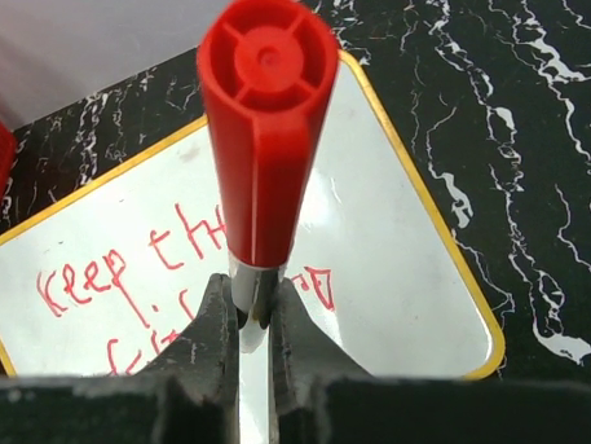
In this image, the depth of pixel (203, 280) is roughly 12.1 in.
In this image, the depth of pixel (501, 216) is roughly 14.5 in.
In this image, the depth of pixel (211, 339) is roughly 3.8 in.
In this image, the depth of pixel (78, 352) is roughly 12.8 in.
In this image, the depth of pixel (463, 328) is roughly 11.5 in.
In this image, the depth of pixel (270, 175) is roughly 2.3 in.
